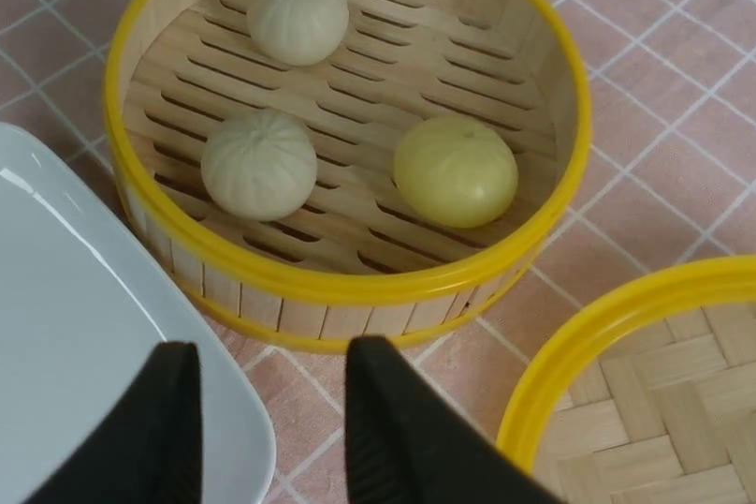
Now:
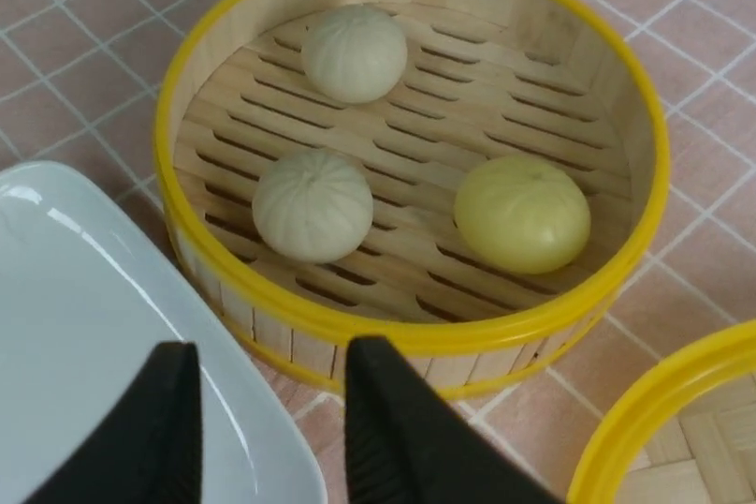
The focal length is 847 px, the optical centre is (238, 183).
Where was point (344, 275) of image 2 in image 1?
[290, 233]
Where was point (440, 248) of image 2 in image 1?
[379, 206]
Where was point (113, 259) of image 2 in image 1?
[64, 218]
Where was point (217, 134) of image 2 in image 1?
[165, 95]
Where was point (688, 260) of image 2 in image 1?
[607, 215]
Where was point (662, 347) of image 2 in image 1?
[583, 295]
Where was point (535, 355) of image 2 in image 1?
[466, 305]
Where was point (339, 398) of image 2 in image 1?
[284, 348]
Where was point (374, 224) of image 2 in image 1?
[318, 182]
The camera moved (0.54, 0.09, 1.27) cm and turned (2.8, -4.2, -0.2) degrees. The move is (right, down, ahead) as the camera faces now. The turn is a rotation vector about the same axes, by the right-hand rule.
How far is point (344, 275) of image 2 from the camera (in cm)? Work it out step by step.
Match in image 1: (290, 233)
Lens distortion: small
With the camera's turn undone = (290, 233) rotated by (-2.8, 4.2, 0.2) degrees = (353, 276)
Shift in x = 353 - 344 = 9 px, too small to triangulate
Depth by eye ≈ 37.4 cm
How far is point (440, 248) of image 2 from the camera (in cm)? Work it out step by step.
Match in image 1: (379, 206)
Lens distortion: small
With the camera's turn undone = (379, 206) rotated by (-2.8, 4.2, 0.2) degrees = (444, 249)
Shift in x = 444 - 440 = 4 px, too small to triangulate
Depth by eye ≈ 38.3 cm
